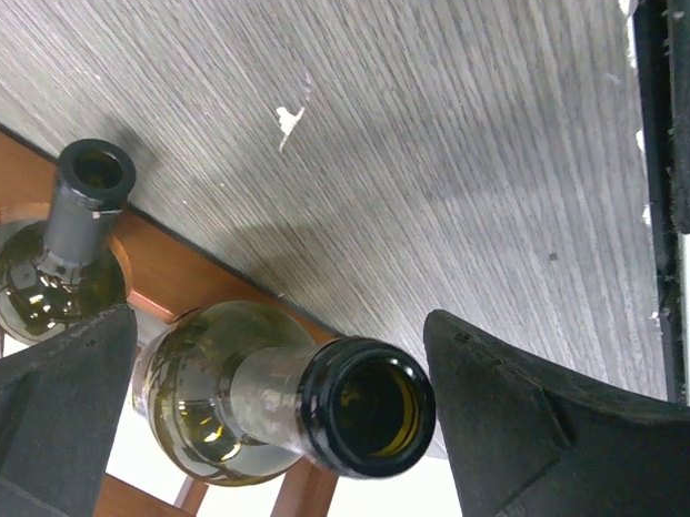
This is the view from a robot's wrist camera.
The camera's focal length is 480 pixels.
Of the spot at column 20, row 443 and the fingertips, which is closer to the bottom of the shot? the spot at column 20, row 443
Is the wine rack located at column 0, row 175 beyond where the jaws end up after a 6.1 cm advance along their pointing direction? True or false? true
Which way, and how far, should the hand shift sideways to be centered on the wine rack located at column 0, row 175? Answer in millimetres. left 133
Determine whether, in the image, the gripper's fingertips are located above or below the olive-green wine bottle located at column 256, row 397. above
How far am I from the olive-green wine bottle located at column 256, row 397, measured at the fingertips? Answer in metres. 0.028
